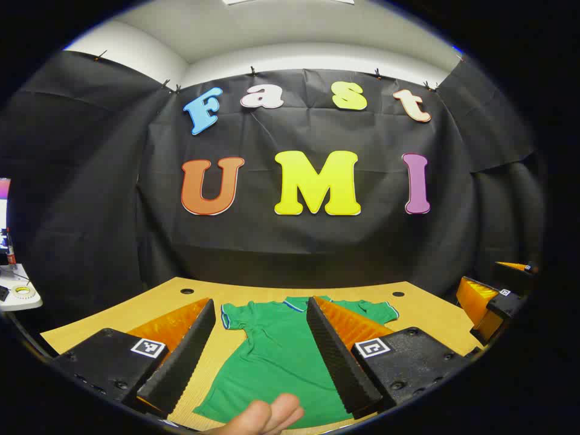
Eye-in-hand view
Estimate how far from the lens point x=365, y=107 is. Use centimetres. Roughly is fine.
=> Roughly 79 centimetres
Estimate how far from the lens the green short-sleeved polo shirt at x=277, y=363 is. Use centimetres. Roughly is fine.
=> Roughly 28 centimetres
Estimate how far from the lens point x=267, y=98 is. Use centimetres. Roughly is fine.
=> Roughly 80 centimetres
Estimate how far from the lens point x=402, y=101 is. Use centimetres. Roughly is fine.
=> Roughly 78 centimetres
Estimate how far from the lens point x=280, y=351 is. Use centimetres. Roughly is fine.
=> Roughly 32 centimetres
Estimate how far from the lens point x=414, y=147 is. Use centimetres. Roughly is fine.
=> Roughly 74 centimetres
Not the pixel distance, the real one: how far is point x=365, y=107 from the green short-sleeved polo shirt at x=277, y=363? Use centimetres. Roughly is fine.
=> Roughly 117 centimetres
